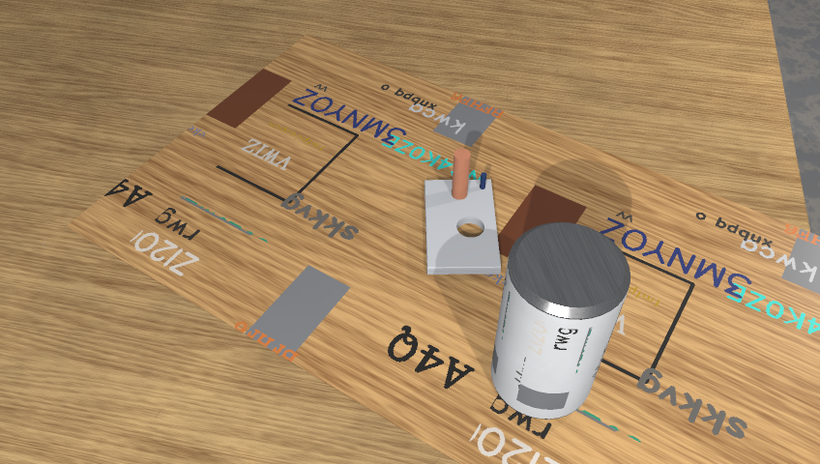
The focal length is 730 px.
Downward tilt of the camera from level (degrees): 49
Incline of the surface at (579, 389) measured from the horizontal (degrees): 90
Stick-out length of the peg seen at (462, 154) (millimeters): 44
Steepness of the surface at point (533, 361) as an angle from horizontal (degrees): 90
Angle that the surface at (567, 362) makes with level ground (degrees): 90
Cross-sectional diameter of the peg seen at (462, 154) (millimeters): 13
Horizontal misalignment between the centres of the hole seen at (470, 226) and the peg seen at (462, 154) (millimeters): 35
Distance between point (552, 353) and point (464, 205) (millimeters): 197
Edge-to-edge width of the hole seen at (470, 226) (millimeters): 21
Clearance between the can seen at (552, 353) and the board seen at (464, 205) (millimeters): 55
